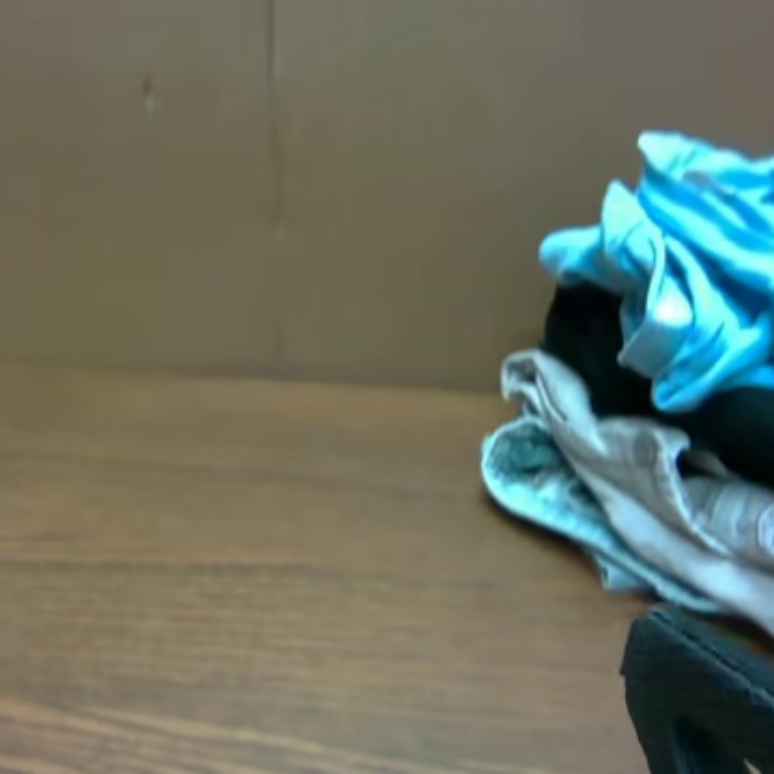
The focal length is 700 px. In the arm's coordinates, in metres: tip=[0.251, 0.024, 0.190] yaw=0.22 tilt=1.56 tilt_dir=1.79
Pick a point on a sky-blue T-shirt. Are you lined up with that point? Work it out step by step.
Sky-blue T-shirt: pixel (753, 271)
Going straight down, the gripper lands: below the picture
Gap right in the picture ~ 0.212 m
Gap up in the picture ~ 0.247 m
Picture right, in the arm's axes = (cos(yaw), sin(yaw)) = (cos(0.22), sin(0.22)) = (0.976, 0.218)
Picture up, in the arm's axes = (-sin(yaw), cos(yaw)) = (-0.218, 0.976)
Move = gap right * picture right + gap up * picture up = 0.212 * (0.976, 0.218) + 0.247 * (-0.218, 0.976) = (0.153, 0.287) m
Goal = tip + move = (0.251, 0.024) + (0.153, 0.287) = (0.404, 0.311) m
Distance to move = sqrt(0.153**2 + 0.287**2) = 0.325 m
Lined up (within 0.02 m)? 0.325 >= 0.02, so no
